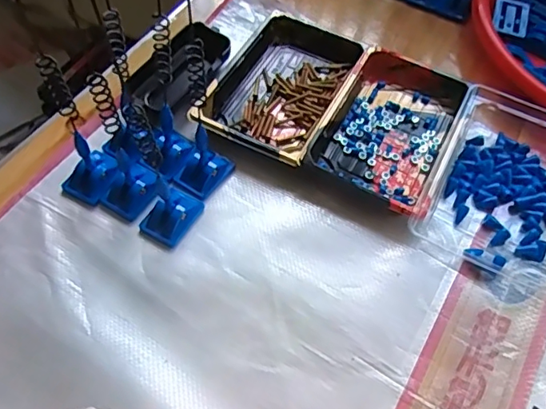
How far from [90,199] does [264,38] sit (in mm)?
234

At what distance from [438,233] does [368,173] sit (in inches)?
3.02

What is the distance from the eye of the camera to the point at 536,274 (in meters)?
0.406

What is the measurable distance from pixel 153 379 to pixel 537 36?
19.14 inches

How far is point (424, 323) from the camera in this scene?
38.6 centimetres

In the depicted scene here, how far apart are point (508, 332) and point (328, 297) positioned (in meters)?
0.131

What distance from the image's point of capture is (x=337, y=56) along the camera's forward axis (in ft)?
1.712

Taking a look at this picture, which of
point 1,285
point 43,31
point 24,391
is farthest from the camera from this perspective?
point 43,31

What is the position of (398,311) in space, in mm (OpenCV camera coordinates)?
(92, 78, 390)

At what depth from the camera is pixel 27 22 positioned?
46.52 inches

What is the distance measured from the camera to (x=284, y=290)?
1.302 feet

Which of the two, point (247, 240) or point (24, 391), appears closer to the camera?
point (24, 391)

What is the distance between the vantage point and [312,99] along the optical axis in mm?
496

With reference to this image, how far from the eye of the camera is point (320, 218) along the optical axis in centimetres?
43.3

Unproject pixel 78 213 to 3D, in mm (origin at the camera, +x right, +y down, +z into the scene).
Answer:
(-155, 7, 432)

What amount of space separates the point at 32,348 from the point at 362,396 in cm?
22.6

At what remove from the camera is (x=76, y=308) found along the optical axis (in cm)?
38.5

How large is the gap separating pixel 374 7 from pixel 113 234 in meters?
0.384

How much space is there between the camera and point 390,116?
48.7 cm

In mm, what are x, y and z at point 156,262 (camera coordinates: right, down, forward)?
(-89, 44, 410)

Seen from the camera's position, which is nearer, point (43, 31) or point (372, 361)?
point (372, 361)

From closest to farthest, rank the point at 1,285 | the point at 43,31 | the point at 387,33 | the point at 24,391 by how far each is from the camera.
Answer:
the point at 24,391 → the point at 1,285 → the point at 387,33 → the point at 43,31

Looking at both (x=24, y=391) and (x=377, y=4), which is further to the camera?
(x=377, y=4)
